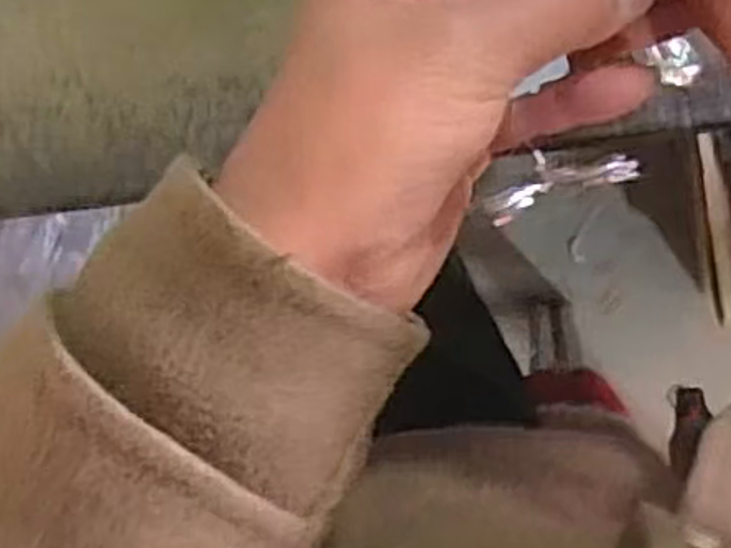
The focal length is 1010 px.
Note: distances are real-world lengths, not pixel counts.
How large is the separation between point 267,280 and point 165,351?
0.090 feet

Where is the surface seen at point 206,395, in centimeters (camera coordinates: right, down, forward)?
(-3.4, 2.6, 22.3)

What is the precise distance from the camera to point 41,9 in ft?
1.06

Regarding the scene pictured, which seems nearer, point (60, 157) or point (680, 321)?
point (60, 157)

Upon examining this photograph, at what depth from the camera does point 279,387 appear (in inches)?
8.92

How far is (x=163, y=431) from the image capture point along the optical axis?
22.6 centimetres

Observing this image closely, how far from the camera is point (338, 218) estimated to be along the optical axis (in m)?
0.22

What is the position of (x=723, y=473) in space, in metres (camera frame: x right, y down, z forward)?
(0.128, 0.071, 0.368)

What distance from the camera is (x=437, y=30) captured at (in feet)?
0.73

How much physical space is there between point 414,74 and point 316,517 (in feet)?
0.36

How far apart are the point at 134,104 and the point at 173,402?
0.437 feet

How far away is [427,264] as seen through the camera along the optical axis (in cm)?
25.7

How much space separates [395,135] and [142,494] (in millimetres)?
97

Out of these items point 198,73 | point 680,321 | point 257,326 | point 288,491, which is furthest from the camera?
point 680,321

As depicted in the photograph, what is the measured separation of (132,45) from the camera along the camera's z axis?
1.052ft

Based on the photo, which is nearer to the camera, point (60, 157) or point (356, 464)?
point (356, 464)

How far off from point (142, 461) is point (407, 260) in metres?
0.08

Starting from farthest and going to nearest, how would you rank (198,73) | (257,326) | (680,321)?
(680,321)
(198,73)
(257,326)

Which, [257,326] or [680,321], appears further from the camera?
[680,321]

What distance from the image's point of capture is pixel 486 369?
537 mm

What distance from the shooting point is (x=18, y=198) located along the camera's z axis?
329 mm

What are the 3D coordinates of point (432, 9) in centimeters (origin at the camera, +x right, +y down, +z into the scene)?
(1.5, -6.0, 22.5)

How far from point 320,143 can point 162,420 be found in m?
0.07
